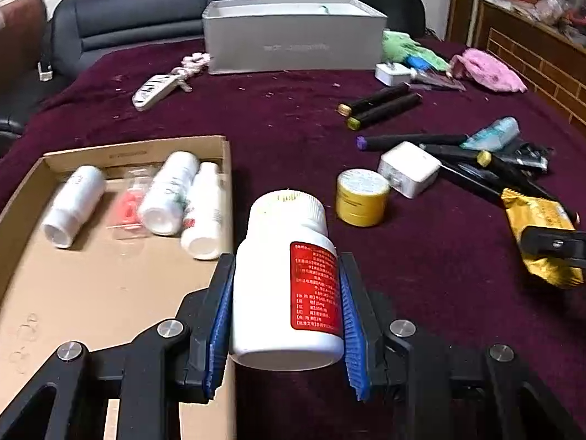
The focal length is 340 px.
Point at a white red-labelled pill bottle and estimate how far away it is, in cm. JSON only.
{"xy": [285, 280], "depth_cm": 9.5}
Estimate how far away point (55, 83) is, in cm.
121.6
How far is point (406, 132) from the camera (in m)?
0.395
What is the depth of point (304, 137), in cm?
38.2
